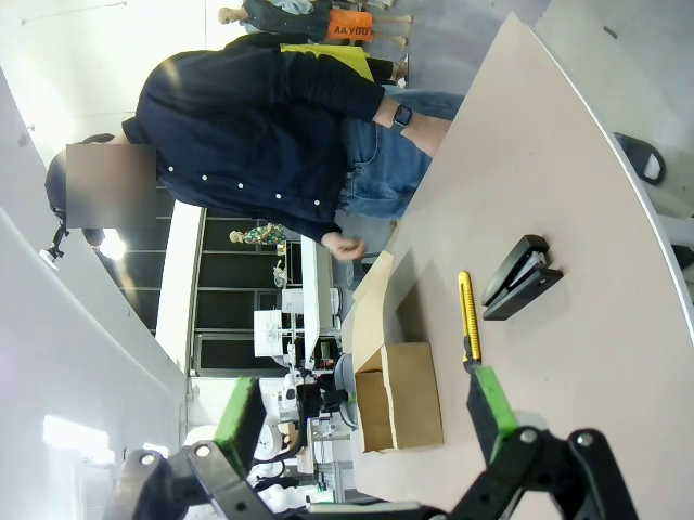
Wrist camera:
[request] Based on this photo, what's the distance between the spot at column 561, row 321 and the spot at column 246, row 322 (meters)?
[reply] Approximately 6.33 metres
[request] What's the range from the camera to the spot at column 56, row 446 (meters)?
[reply] Approximately 1.94 metres
[request] Which is farther away in this picture, the spot at column 246, row 322 or the spot at column 561, row 321?
[reply] The spot at column 246, row 322
[request] Check whether the spot at column 115, row 39 lies at a greater depth than the spot at column 310, row 311. Yes or no?
[reply] Yes
[request] The spot at column 535, row 196 is it farther from camera than the spot at column 581, row 91? Yes or no?
[reply] Yes
[request] I'm wondering how far the spot at column 115, row 39 is from the spot at column 581, row 91. Report lengths in meters.
[reply] Approximately 3.80 metres
